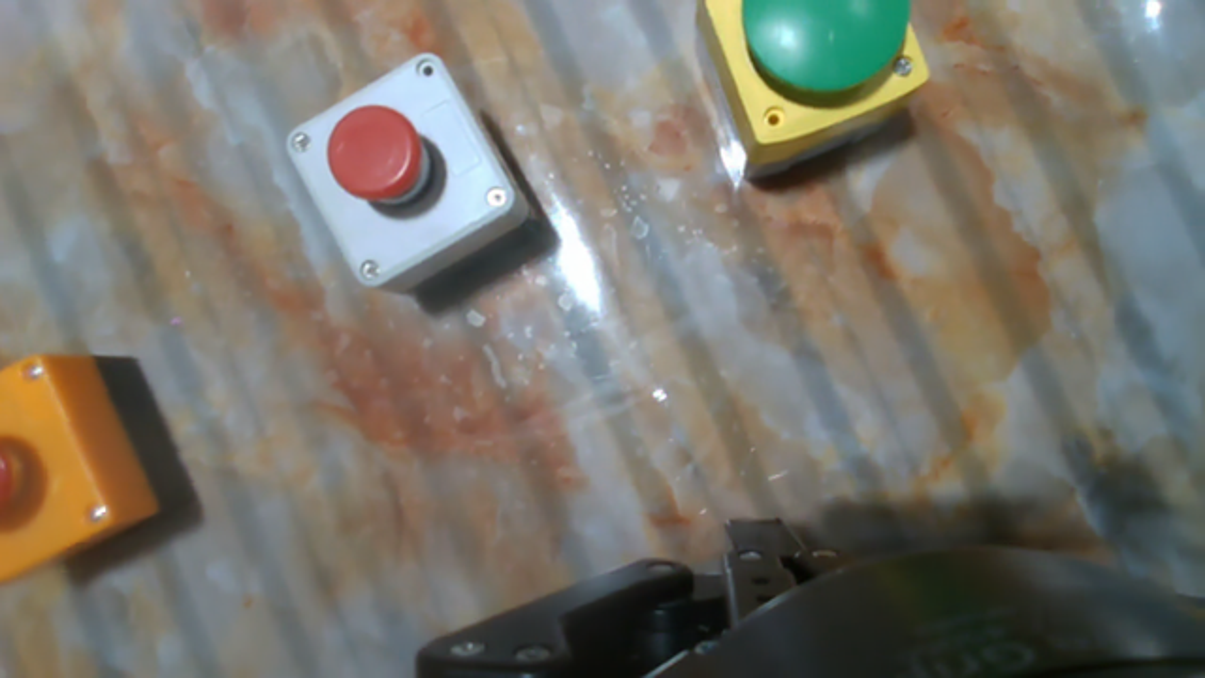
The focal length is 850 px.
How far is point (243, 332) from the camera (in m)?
0.412
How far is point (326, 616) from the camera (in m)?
0.405
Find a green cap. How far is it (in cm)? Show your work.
Pixel: (825, 44)
Edges: (750, 47), (900, 47)
Size in pixels = 900 − 750 = 150 px
Real size ≈ 5.4 cm
Depth = focal length × real size ÷ size in pixels = 850 × 5.4 ÷ 150 = 30.6 cm
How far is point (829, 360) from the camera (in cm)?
39.2
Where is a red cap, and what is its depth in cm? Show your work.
Pixel: (373, 149)
Edges: (328, 153), (422, 153)
Size in pixels = 422 − 328 = 94 px
Real size ≈ 3.4 cm
Depth = focal length × real size ÷ size in pixels = 850 × 3.4 ÷ 94 = 30.7 cm
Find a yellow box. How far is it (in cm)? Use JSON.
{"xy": [81, 498], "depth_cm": 34.9}
